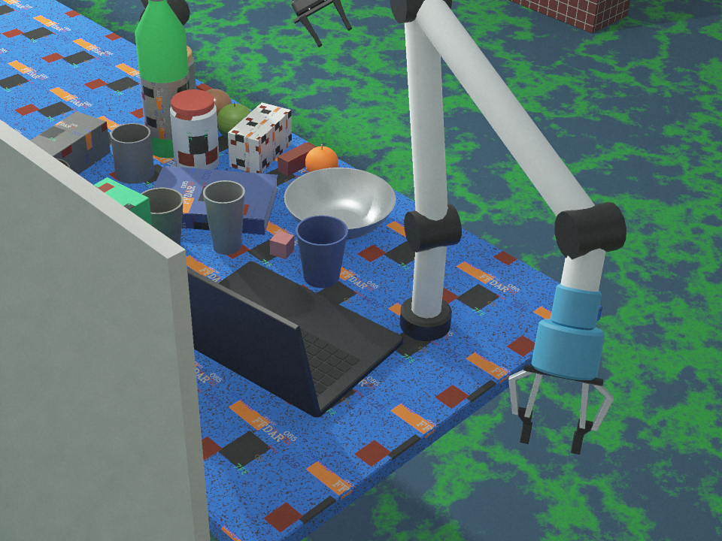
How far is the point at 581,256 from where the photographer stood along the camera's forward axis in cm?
133.7

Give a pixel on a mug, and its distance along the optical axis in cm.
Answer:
(132,153), 197.6 cm

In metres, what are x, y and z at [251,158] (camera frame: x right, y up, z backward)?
(-0.197, 0.201, -2.032)

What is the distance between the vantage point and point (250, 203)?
191.7 cm

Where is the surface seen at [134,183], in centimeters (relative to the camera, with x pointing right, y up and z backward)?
(-40.5, 15.5, -201.3)

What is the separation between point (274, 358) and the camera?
59.27 inches

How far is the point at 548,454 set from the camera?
251.9 cm

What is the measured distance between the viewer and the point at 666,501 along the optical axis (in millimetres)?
2416

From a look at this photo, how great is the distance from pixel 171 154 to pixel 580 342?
3.321ft

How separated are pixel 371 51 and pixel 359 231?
2376 millimetres

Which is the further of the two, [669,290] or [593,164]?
[593,164]

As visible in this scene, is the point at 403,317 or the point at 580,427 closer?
the point at 580,427

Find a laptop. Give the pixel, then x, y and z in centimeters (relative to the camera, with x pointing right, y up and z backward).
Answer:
(279, 340), at (-10.5, -9.1, -145.7)

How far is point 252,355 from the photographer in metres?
1.54

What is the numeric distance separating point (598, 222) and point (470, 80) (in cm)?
24.9

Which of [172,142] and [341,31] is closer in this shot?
[172,142]

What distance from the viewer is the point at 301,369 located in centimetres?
147.3

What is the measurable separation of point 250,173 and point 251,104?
1.81m

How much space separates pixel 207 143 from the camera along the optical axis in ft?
6.58
